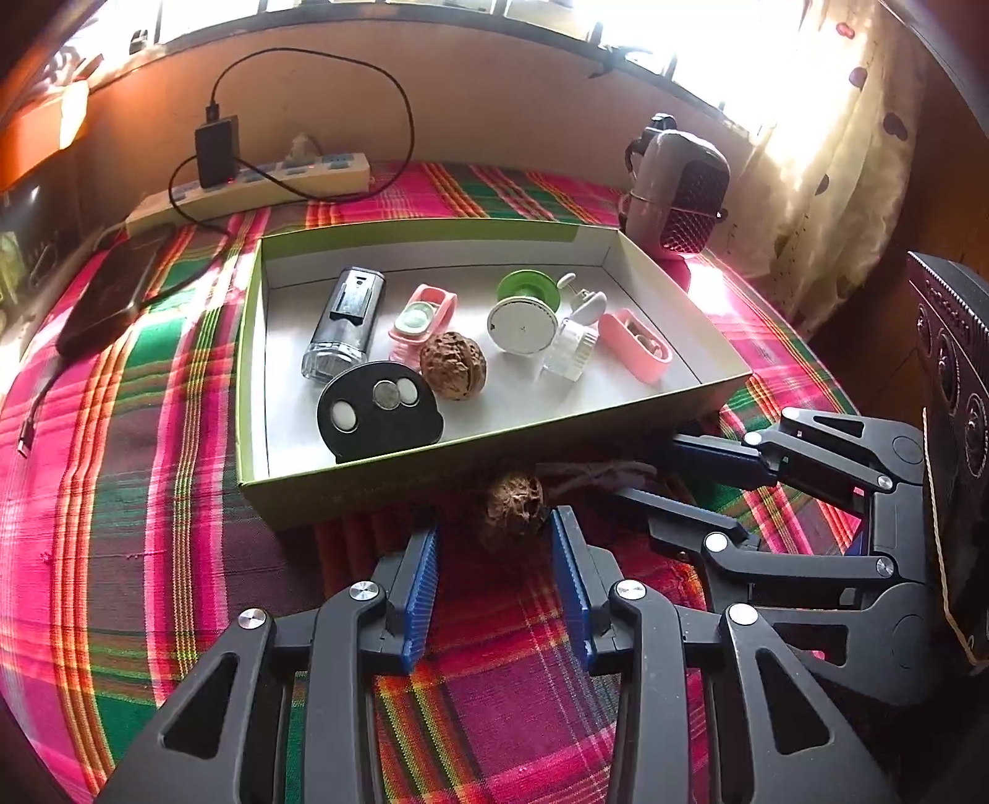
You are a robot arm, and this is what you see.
Swiping on a touchscreen showing this image from the green-and-white spool straight over to the power strip, would the swipe go right or left?
=> left
Suppose someone mistakenly exchanged the positions of the green-and-white spool and the power strip. Would the green-and-white spool end up on the right or left of the power strip from this camera's view?
=> left
A laser rangefinder at the camera fires one pulse that strikes both the power strip and the green-and-white spool. Does the reflection off the power strip come back later?
=> yes
